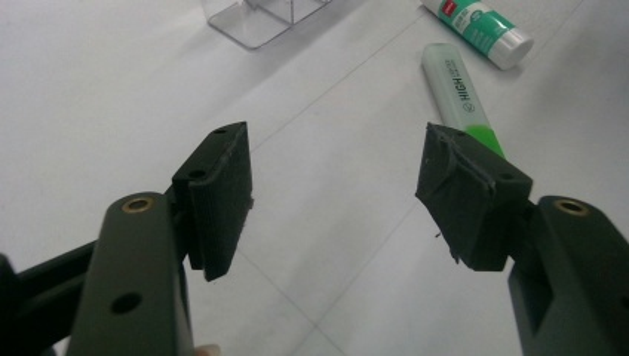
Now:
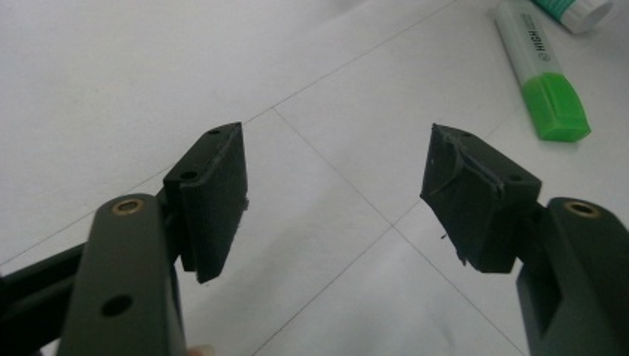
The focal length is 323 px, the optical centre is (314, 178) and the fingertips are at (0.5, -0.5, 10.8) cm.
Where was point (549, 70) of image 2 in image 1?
[475, 122]
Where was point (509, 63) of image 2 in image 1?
[438, 112]
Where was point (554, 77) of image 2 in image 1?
[479, 130]
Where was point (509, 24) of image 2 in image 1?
[435, 70]
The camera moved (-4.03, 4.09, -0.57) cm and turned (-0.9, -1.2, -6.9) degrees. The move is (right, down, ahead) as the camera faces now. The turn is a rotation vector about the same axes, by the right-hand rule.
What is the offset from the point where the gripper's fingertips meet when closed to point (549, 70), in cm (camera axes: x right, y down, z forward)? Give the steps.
Match in image 1: (475, 122)
Lens distortion: small
Without the rotation = (475, 122) rotated by (0.9, 1.2, 6.9) degrees = (490, 137)
Parallax in y = 137 - 70 = 67 px
Pixels from centre = 137 - 178 = -41 px
Depth = (focal length * move down - pixels from centre * move ahead) / parallax = (323 * 4.09 - (-41) * (-0.57)) / 67 = (1321.07 - 23.37) / 67 = 1297.7 / 67 = 19.4 cm
Right of the camera ≈ 14.3 cm
Down from the camera ≈ -6.6 cm
From the fingertips = (right, down, depth) - fingertips = (14.3, -6.6, 19.4) - (0.5, -0.5, 10.8) = (13.8, -6.1, 8.6) cm
Would the fingertips close on that exact spot? no
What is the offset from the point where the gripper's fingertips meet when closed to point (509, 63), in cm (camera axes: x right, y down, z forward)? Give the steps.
Match in image 1: (438, 112)
Lens distortion: small
Without the rotation = (438, 112) rotated by (0.9, 1.2, 6.9) degrees = (454, 122)
Parallax in y = 122 - 63 = 59 px
Pixels from centre = 122 - 178 = -56 px
Depth = (focal length * move down - pixels from centre * move ahead) / parallax = (323 * 4.09 - (-56) * (-0.57)) / 59 = (1321.07 - 31.92) / 59 = 1289.15 / 59 = 21.9 cm
Right of the camera = (x - centre x) * depth / focal length = (509 - 314) * 21.9 / 323 = 13.2 cm
Down from the camera = (y - centre y) * depth / focal length = (63 - 178) * 21.9 / 323 = -7.8 cm
From the fingertips = (right, down, depth) - fingertips = (13.2, -7.8, 21.9) - (0.5, -0.5, 10.8) = (12.7, -7.3, 11.1) cm
Would the fingertips close on that exact spot? no
